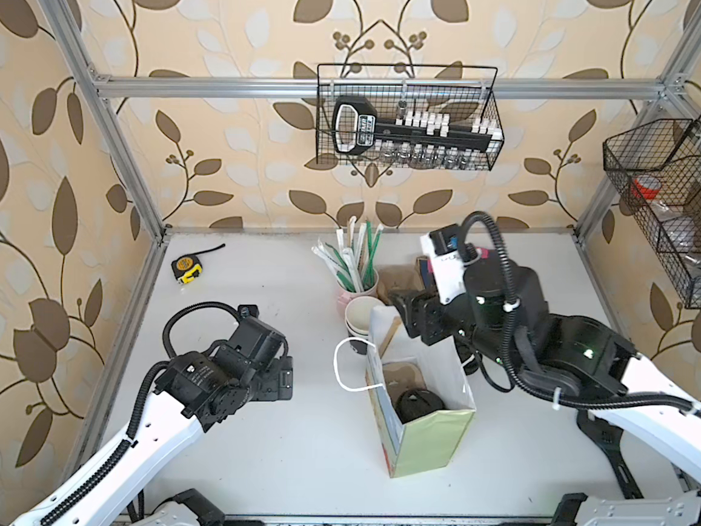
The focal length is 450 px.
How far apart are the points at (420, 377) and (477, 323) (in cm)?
47.2
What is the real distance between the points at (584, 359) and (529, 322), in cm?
5.9
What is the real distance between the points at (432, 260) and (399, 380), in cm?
46.0
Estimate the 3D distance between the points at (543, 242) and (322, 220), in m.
0.602
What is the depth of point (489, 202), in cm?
119.2
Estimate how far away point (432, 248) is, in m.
0.547
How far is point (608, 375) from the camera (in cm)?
42.1
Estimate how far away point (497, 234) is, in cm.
40.7
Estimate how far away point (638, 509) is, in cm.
56.4
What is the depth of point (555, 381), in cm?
42.3
